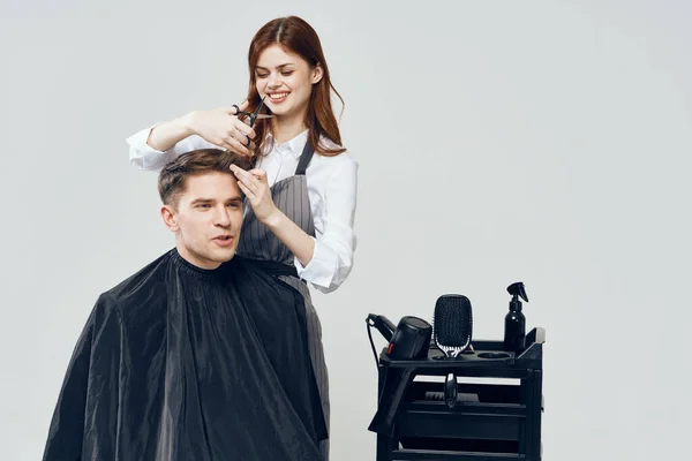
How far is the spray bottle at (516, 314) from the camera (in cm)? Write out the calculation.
Endpoints: (520, 281), (515, 353)
Real span ~ 18.6 cm
Apparent span = sqrt((520 - 515)**2 + (353 - 281)**2) = 72 px
Focal length ~ 1050 px
Distance from the camera = focal length * real span / apparent span = 1050 * 18.6 / 72 = 271.2 cm
